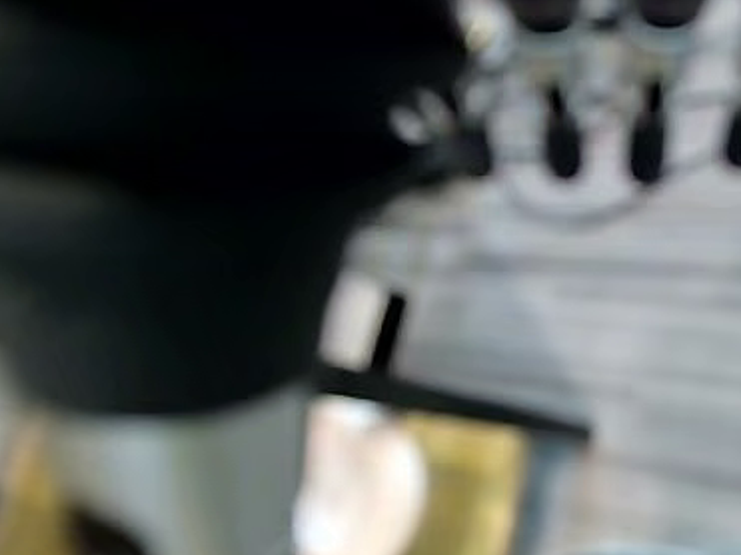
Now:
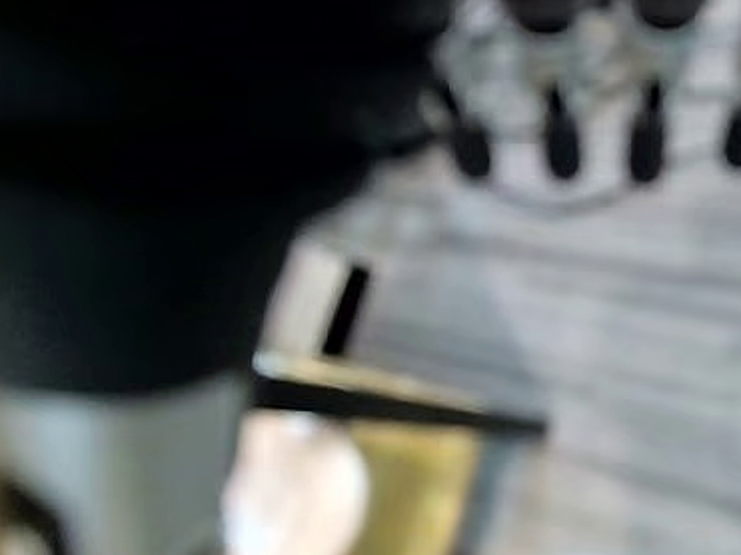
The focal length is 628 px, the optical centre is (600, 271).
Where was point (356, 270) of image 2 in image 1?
[394, 298]
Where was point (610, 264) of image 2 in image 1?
[639, 267]
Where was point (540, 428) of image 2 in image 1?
[584, 432]
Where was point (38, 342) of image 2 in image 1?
on the gripper
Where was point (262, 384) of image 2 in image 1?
[320, 367]
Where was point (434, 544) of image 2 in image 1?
[489, 550]
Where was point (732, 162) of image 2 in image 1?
on the gripper
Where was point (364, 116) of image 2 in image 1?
on the gripper
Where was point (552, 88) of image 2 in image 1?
on the gripper
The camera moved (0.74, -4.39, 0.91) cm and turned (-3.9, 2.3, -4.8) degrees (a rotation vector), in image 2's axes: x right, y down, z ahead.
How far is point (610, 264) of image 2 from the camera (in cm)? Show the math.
In image 1: (639, 267)
Lens distortion: small
With the camera's turn undone = (639, 267) rotated by (3.9, -2.3, 4.8) degrees = (616, 226)
Disparity in y = 226 - 264 = -38 px
Pixels from centre = 226 - 271 = -45 px
Depth = (focal length × move down - pixels from centre × move ahead) / disparity = (628 × (-4.39) - (-45) × 0.91) / (-38) = (-2756.92 - (-40.95)) / (-38) = -2715.97 / (-38) = 71.5 cm
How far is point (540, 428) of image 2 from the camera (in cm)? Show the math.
In image 1: (584, 432)
Lens distortion: small
With the camera's turn undone = (584, 432) rotated by (3.9, -2.3, 4.8) degrees = (548, 385)
Disparity in y = 385 - 428 = -43 px
Pixels from centre = 385 - 271 = 114 px
Depth = (focal length × move down - pixels from centre × move ahead) / disparity = (628 × (-4.39) - 114 × 0.91) / (-43) = (-2756.92 - 103.74) / (-43) = -2860.66 / (-43) = 66.5 cm
